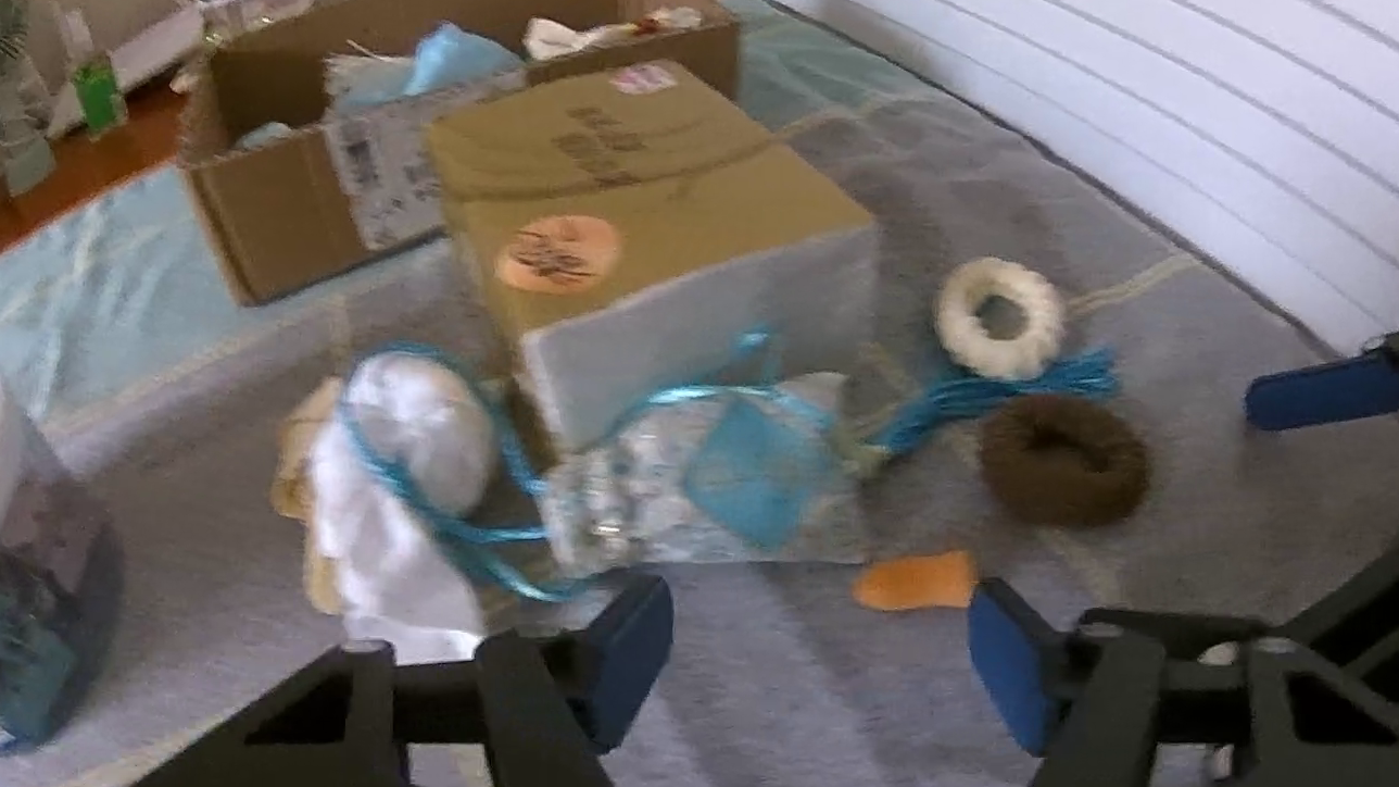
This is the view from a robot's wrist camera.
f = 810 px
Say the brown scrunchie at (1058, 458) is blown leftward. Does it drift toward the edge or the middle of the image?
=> the middle
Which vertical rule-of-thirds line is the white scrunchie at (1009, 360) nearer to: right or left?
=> right
